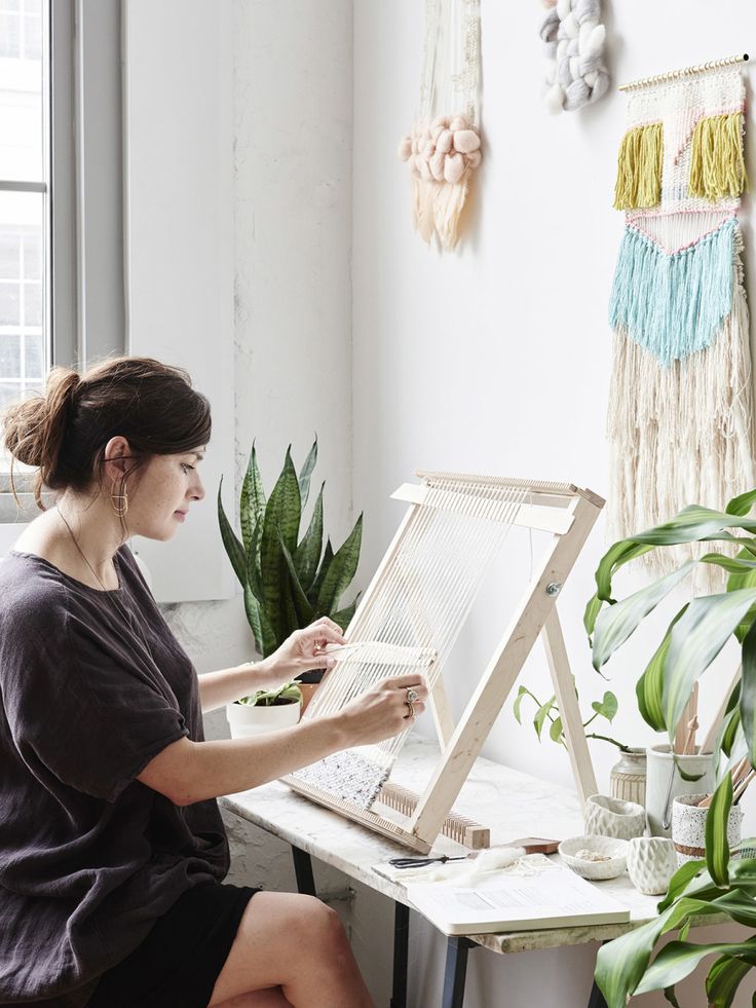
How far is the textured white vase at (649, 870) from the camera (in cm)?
252.4
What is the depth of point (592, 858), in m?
2.602
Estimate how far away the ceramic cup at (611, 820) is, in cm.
266.1
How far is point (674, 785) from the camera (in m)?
2.614
